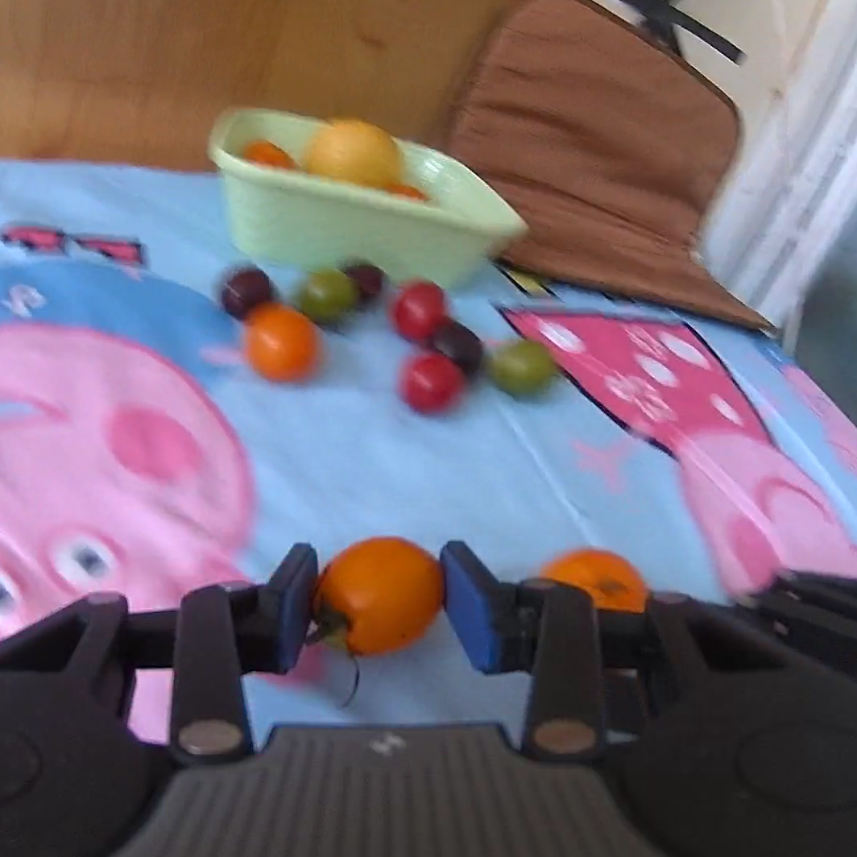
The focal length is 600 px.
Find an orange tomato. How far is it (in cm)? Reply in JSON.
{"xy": [378, 593], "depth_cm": 13.6}
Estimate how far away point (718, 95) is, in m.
0.502
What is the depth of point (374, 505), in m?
0.197
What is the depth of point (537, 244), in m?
0.431
